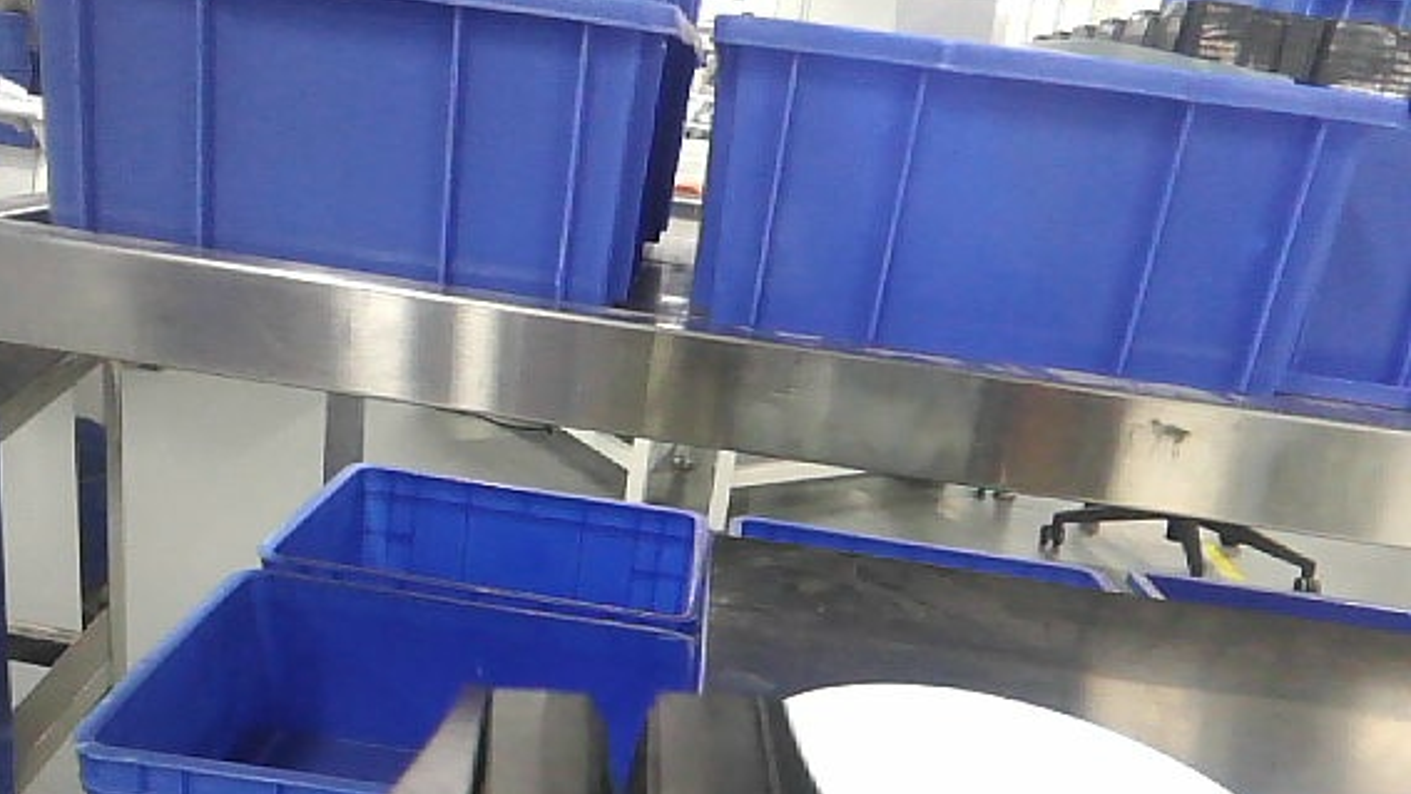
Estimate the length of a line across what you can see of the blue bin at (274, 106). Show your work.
Actual span ≈ 30.7 cm
Endpoints: (49, 78), (649, 155)
Apparent span = √((649 − 49)² + (155 − 78)²) = 605 px
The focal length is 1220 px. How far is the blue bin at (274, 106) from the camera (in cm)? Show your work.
Distance = focal length × actual span ÷ apparent span = 1220 × 30.7 ÷ 605 = 61.9 cm
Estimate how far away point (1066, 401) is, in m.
0.604
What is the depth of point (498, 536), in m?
1.442
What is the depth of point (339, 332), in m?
0.621
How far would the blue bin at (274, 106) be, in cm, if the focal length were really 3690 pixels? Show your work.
Distance = focal length × actual span ÷ apparent span = 3690 × 30.7 ÷ 605 = 187.2 cm
